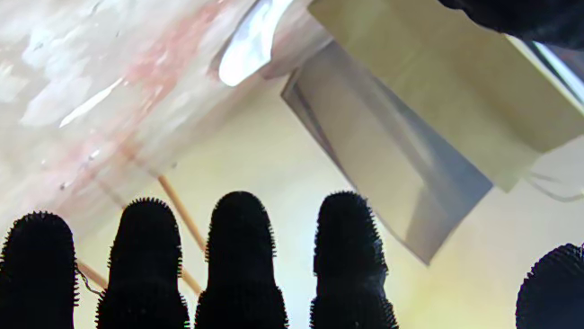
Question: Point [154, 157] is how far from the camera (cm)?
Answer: 54.4

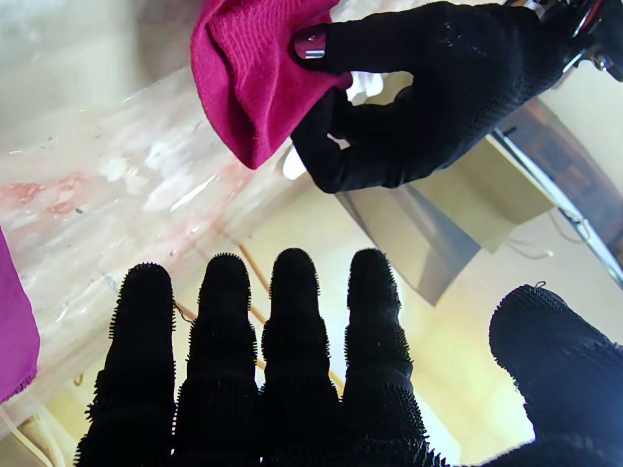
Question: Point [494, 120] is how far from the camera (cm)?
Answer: 17.7

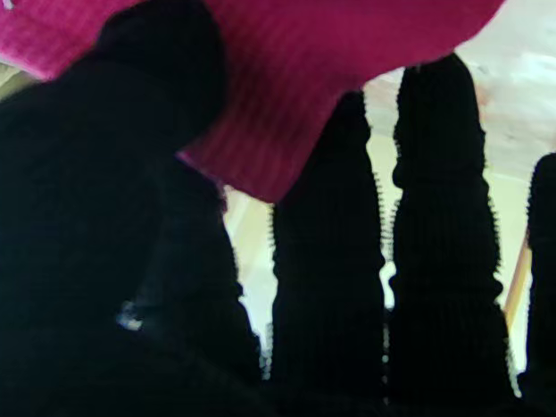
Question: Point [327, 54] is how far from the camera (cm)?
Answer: 10.1

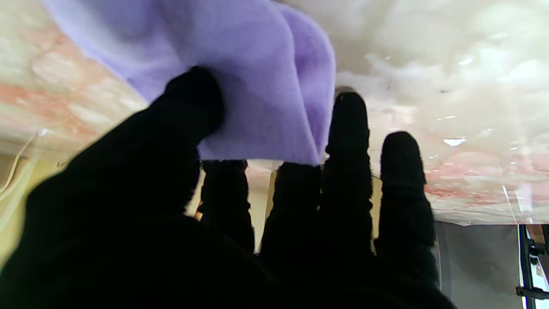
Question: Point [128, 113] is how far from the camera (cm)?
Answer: 15.9

